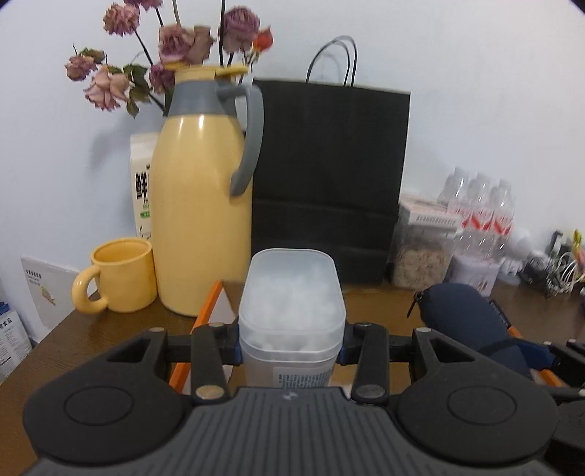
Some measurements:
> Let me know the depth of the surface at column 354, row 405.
about 54 millimeters
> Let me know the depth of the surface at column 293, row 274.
about 122 millimeters
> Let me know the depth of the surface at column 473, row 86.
about 427 millimeters
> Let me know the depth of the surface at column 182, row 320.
about 325 millimeters
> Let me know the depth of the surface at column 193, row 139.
about 278 millimeters
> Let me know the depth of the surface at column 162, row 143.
about 283 millimeters
